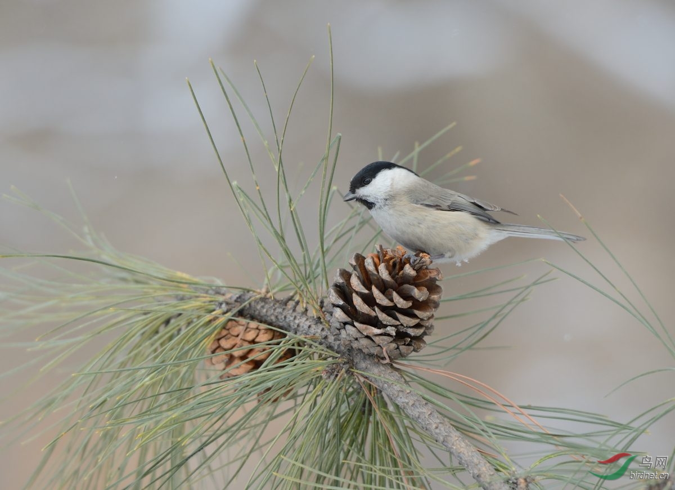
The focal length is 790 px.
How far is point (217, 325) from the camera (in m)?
0.34
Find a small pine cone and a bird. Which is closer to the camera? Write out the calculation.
Small pine cone: pixel (386, 301), depth: about 31.6 cm
Bird: pixel (434, 214), depth: about 41.2 cm
Depths: 31.6 < 41.2
Answer: small pine cone
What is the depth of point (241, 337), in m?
0.34
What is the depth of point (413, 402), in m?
0.30
